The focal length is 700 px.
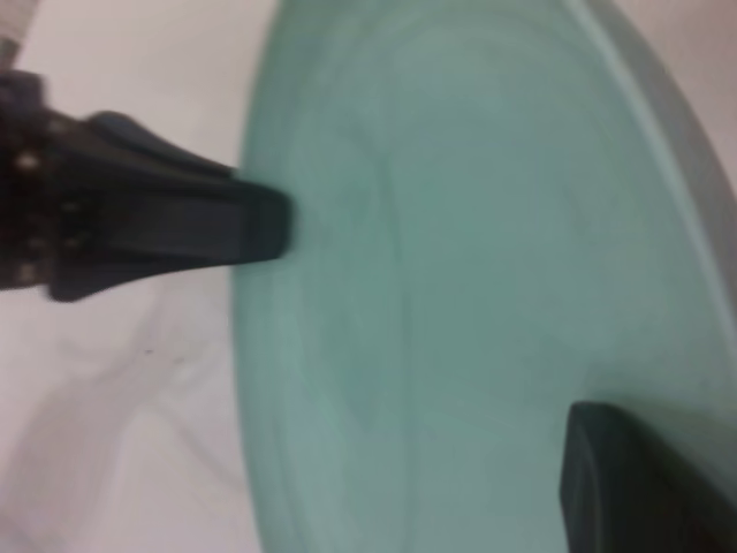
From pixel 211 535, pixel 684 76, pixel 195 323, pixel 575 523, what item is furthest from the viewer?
pixel 195 323

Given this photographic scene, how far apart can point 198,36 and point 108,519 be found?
36.5 cm

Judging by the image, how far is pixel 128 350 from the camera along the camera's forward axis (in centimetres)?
51.1

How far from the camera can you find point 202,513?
421 mm

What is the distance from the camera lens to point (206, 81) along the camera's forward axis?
0.53 meters

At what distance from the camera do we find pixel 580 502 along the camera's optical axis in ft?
0.37

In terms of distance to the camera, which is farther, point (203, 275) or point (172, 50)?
point (172, 50)

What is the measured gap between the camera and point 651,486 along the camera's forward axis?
0.10 meters

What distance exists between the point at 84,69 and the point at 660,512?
0.69m

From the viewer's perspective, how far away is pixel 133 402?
49.2 centimetres

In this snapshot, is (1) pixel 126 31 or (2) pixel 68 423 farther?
(1) pixel 126 31

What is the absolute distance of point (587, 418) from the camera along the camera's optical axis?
0.12 m

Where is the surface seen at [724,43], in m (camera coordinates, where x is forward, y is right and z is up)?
(0.297, 0.152, 0.101)

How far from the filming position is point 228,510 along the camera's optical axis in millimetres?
407

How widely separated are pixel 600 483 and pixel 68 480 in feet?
1.64

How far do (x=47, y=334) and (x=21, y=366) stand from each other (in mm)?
44

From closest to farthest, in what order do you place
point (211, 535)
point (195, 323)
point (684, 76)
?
point (684, 76), point (211, 535), point (195, 323)

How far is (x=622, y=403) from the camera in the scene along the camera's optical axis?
0.408ft

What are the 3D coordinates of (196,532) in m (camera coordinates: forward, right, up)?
(0.419, -0.099, -0.149)

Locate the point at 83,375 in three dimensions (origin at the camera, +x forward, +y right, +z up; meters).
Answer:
(0.541, -0.214, -0.071)

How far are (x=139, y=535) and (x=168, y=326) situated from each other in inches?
5.36

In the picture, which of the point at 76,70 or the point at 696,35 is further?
the point at 76,70

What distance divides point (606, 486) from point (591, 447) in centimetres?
1.2
